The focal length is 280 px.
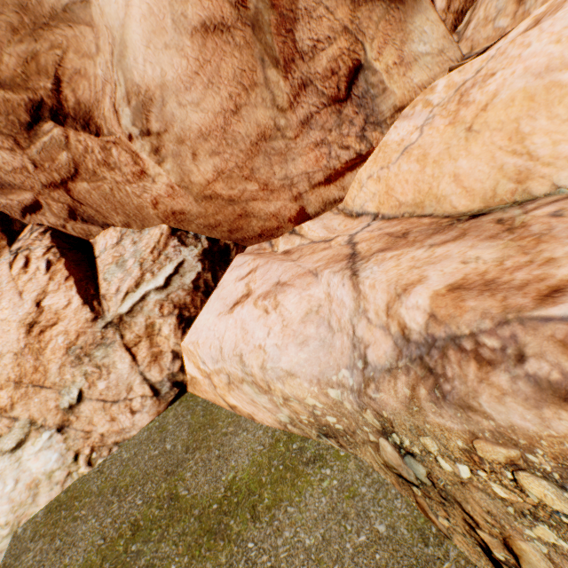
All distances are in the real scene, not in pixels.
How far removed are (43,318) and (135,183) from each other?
3.64m

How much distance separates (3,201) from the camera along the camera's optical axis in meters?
6.84

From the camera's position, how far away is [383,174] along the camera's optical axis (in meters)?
6.28

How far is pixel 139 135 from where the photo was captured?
19.2 ft

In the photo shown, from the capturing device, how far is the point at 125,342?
256 inches

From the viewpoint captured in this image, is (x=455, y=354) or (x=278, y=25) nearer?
(x=455, y=354)

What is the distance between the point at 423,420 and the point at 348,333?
4.99ft

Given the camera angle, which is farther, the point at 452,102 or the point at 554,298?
the point at 452,102

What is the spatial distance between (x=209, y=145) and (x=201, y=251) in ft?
8.75

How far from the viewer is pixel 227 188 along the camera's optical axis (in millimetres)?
6641

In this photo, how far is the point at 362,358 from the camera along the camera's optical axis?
366cm

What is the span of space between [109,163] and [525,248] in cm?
736

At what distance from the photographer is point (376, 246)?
500 centimetres

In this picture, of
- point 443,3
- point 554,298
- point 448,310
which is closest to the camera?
point 554,298

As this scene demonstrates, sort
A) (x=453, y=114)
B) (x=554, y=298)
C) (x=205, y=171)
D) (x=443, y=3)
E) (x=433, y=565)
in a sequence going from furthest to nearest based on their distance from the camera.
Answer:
(x=443, y=3) → (x=205, y=171) → (x=453, y=114) → (x=433, y=565) → (x=554, y=298)

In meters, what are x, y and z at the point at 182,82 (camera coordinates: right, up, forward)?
(-1.90, 3.78, 5.31)

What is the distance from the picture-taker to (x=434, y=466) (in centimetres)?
296

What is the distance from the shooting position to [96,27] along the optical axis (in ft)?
18.3

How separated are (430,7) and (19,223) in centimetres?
1142

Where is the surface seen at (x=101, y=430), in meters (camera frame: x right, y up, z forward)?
(-4.09, -3.30, 6.37)

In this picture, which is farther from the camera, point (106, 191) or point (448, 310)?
point (106, 191)

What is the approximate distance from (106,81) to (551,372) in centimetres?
789

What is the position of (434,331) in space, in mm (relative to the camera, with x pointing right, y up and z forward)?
(1440, -455, 2719)
